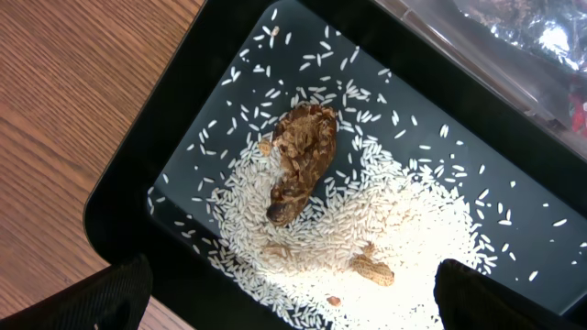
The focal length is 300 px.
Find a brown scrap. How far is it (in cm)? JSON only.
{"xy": [298, 160], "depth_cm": 15.2}
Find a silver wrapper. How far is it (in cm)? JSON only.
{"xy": [514, 22], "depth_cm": 13.1}
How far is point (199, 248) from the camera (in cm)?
19.8
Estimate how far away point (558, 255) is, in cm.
16.8
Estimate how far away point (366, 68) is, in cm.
16.5
